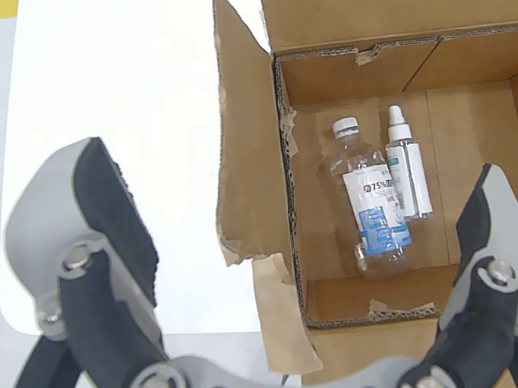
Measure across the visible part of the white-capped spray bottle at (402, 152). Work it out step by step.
Actual size ≈ 13.7 cm
Opposite edges: (392, 105), (417, 217)
Size in the image = √((417 - 392)² + (217 - 105)²) = 115 px
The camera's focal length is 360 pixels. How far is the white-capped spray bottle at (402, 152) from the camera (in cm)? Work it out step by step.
Distance = focal length × actual size / size in the image = 360 × 13.7 / 115 = 42.9 cm
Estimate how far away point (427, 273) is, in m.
0.405
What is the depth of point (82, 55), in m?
0.501
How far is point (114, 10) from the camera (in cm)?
50.8
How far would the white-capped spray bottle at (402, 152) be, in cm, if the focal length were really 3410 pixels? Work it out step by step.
Distance = focal length × actual size / size in the image = 3410 × 13.7 / 115 = 406.2 cm
